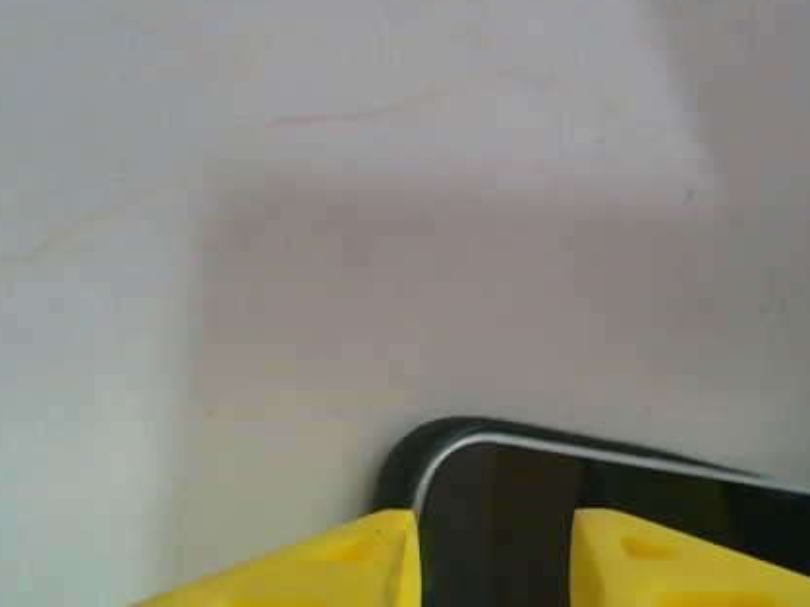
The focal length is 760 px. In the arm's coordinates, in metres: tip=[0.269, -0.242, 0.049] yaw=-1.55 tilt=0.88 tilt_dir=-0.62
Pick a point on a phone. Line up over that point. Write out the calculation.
Phone: pixel (491, 490)
Going straight down, the gripper lands at: (363, 522)
Gap right in the picture ≈ 0.018 m
Gap up in the picture ≈ 0.005 m
Picture right, in the arm's axes = (cos(yaw), sin(yaw)) = (cos(-1.55), sin(-1.55)) = (0.021, -1.000)
Picture up, in the arm's axes = (-sin(yaw), cos(yaw)) = (1.000, 0.021)
Move = gap right × picture right + gap up × picture up = 0.018 × (0.021, -1.000) + 0.005 × (1.000, 0.021) = (0.005, -0.018) m
Target = tip + move = (0.269, -0.242) + (0.005, -0.018) = (0.274, -0.260) m
Distance to move = √(0.005² + (-0.018)²) = 0.019 m
Lined up already (within 0.02 m)? 0.019 < 0.02, so yes
